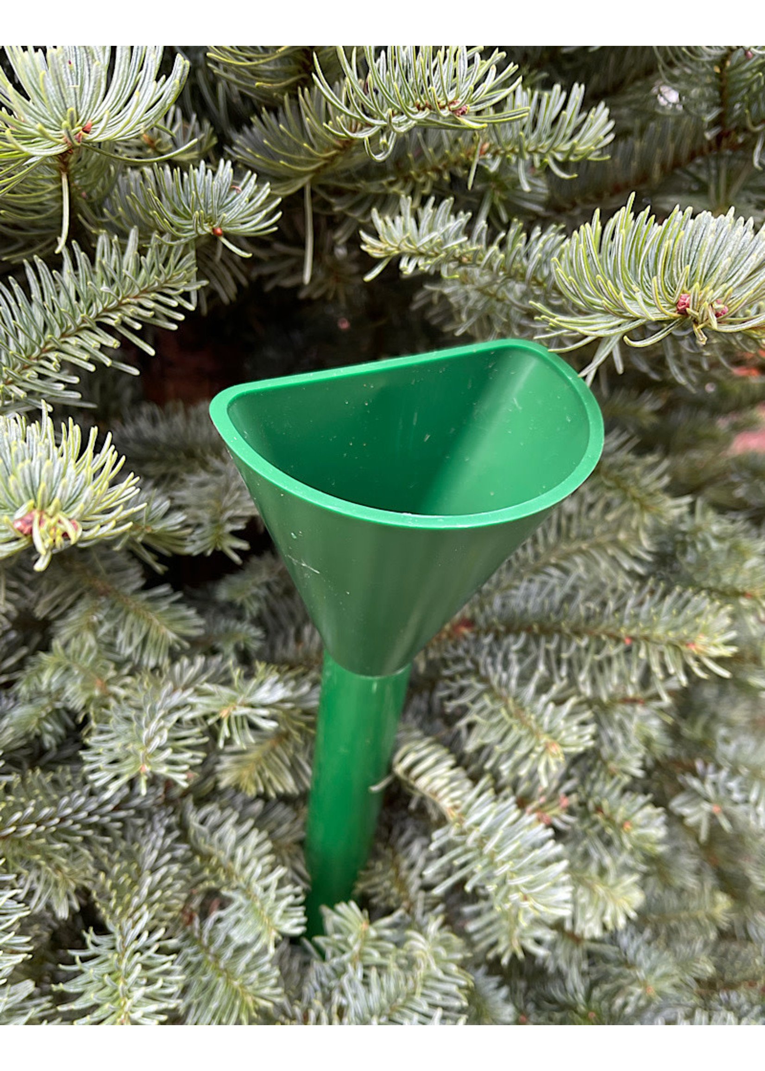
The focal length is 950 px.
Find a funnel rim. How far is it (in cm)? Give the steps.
Pixel: (393, 515)
Opposite edges: (223, 438), (602, 445)
Size in pixels = sqrt((602 - 223)^2 + (445 - 438)^2) = 379 px
Actual size ≈ 10.3 cm
Distance = focal length * actual size / size in pixels = 950 * 10.3 / 379 = 25.8 cm
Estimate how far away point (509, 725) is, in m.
0.361
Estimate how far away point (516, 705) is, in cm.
36.4
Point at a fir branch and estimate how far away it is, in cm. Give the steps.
Pixel: (613, 631)
Opposite edges: (473, 616), (733, 648)
Size in pixels = sqrt((733 - 473)^2 + (648 - 616)^2) = 262 px
Actual size ≈ 10.4 cm
Distance = focal length * actual size / size in pixels = 950 * 10.4 / 262 = 37.7 cm
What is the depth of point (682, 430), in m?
0.437
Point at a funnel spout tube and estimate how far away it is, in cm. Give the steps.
Pixel: (348, 778)
Opposite edges: (320, 932), (366, 677)
Size in pixels = sqrt((366 - 320)^2 + (932 - 677)^2) = 259 px
Actual size ≈ 9.9 cm
Distance = focal length * actual size / size in pixels = 950 * 9.9 / 259 = 36.3 cm
